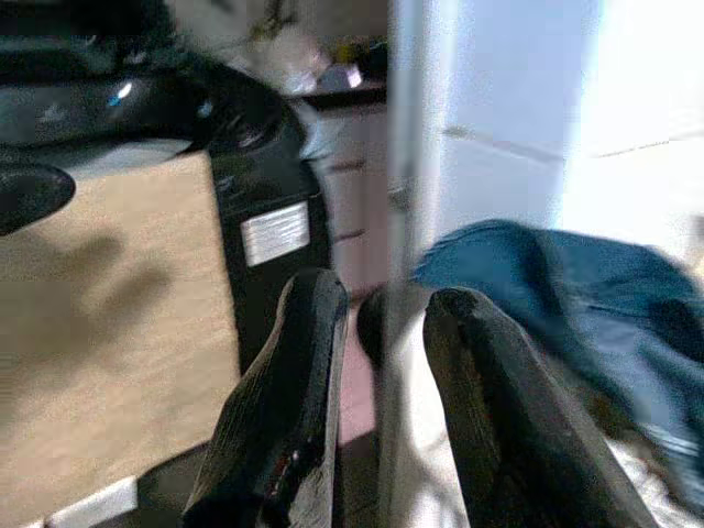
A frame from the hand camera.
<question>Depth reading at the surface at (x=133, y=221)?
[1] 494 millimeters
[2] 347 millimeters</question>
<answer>[2] 347 millimeters</answer>
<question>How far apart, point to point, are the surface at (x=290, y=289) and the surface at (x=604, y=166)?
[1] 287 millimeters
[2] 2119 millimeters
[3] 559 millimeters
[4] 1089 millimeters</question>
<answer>[1] 287 millimeters</answer>
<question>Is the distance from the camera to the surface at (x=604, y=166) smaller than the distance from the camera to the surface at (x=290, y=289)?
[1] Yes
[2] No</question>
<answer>[2] No</answer>
